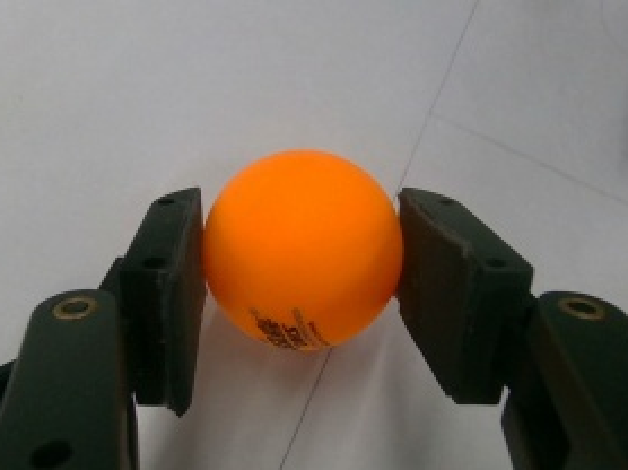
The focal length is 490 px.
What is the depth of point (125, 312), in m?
0.08
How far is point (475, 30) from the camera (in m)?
0.18
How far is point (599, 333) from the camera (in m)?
0.07
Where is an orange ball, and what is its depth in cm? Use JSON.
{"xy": [303, 251], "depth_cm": 7.7}
